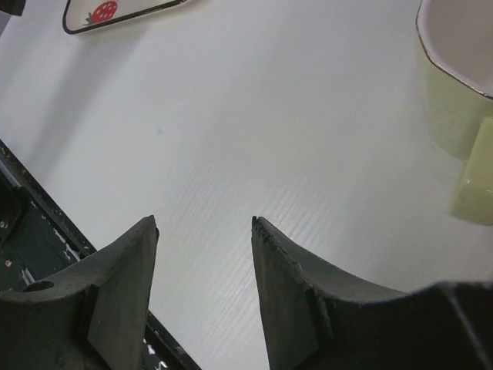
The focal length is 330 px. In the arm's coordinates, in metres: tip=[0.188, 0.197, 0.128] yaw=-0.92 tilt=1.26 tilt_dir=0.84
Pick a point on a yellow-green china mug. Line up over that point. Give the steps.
Yellow-green china mug: pixel (476, 32)
Spot straight below the gripper: (288, 251)
Error right in the image ≈ 0.124 m
Error up in the image ≈ 0.093 m
Image right, in the arm's axes = (cos(yaw), sin(yaw)) = (cos(-0.92), sin(-0.92)) = (0.606, -0.796)
Image up, in the arm's axes = (-sin(yaw), cos(yaw)) = (0.796, 0.606)
Move = error right * image right + error up * image up = 0.124 * (0.606, -0.796) + 0.093 * (0.796, 0.606) = (0.149, -0.042) m
Target = tip + move = (0.188, 0.197) + (0.149, -0.042) = (0.337, 0.155) m
Distance to move = sqrt(0.149^2 + (-0.042)^2) = 0.155 m
Lined up before the move (within 0.02 m)? 0.155 >= 0.02, so no
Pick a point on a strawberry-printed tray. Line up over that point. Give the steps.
Strawberry-printed tray: pixel (88, 15)
Spot straight below the gripper: (288, 251)
Error right in the image ≈ -0.256 m
Error up in the image ≈ 0.346 m
Image right, in the arm's axes = (cos(yaw), sin(yaw)) = (cos(-0.92), sin(-0.92)) = (0.606, -0.796)
Image up, in the arm's axes = (-sin(yaw), cos(yaw)) = (0.796, 0.606)
Move = error right * image right + error up * image up = -0.256 * (0.606, -0.796) + 0.346 * (0.796, 0.606) = (0.120, 0.413) m
Target = tip + move = (0.188, 0.197) + (0.120, 0.413) = (0.308, 0.610) m
Distance to move = sqrt(0.120^2 + 0.413^2) = 0.430 m
Lined up before the move (within 0.02 m)? 0.430 >= 0.02, so no
